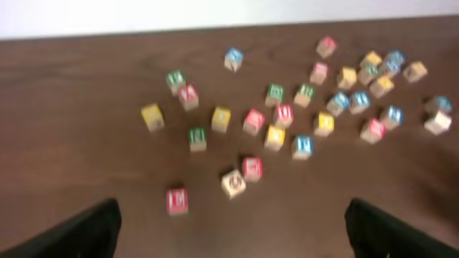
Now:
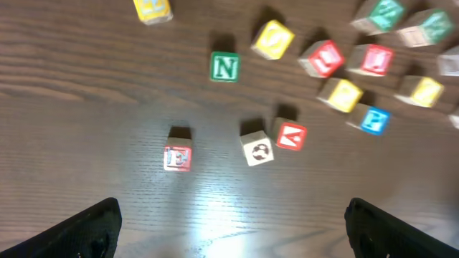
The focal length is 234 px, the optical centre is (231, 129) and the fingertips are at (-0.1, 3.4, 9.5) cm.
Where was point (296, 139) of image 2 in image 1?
[256, 167]
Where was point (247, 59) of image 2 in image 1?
[211, 135]
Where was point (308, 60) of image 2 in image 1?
[245, 122]
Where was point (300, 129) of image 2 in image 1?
[256, 159]
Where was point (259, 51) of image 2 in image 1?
[216, 128]
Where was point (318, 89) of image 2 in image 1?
[262, 141]
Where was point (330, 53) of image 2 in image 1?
[256, 113]
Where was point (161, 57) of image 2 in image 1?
[160, 147]
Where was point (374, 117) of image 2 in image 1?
[302, 140]
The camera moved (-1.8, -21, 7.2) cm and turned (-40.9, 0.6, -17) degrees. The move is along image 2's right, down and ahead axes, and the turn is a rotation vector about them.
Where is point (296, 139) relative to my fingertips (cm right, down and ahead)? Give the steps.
Match in image 1: (256, 167)
Lens distortion: small
Corrected for the turn = (256, 167) rotated by (40.9, -0.6, 17) degrees = (271, -5)
Disparity in y = -5 - 139 = -144 px
Pixels from centre = -5 - 129 = -134 px
Depth = (focal length · move down - pixels from centre · move ahead) / disparity = (234 · (-21) - (-134) · 7.2) / (-144) = (-4914 - (-964.8)) / (-144) = -3949.2 / (-144) = 27.4 cm
Right of the camera = (x - centre x) · depth / focal length = (296 - 231) · 27.4 / 234 = 7.6 cm
Down from the camera = (y - centre y) · depth / focal length = (139 - 129) · 27.4 / 234 = 1.2 cm
Offset = (right, down, depth) - fingertips = (7.6, 1.2, 27.4) - (-0.1, 3.4, 9.5) = (7.7, -2.2, 17.9) cm
Between the fingers? no
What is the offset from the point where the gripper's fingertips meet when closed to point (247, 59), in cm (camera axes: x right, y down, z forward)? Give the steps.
Match in image 1: (211, 135)
Lens distortion: small
Corrected for the turn = (211, 135) rotated by (40.9, -0.6, 17) degrees = (232, -70)
Disparity in y = -70 - 59 = -129 px
Pixels from centre = -70 - 129 = -199 px
Depth = (focal length · move down - pixels from centre · move ahead) / disparity = (234 · (-21) - (-199) · 7.2) / (-129) = (-4914 - (-1432.8)) / (-129) = -3481.2 / (-129) = 27.0 cm
Right of the camera = (x - centre x) · depth / focal length = (247 - 231) · 27.0 / 234 = 1.8 cm
Down from the camera = (y - centre y) · depth / focal length = (59 - 129) · 27.0 / 234 = -8.1 cm
Offset = (right, down, depth) - fingertips = (1.8, -8.1, 27.0) - (-0.1, 3.4, 9.5) = (1.9, -11.5, 17.5) cm
Between the fingers? no
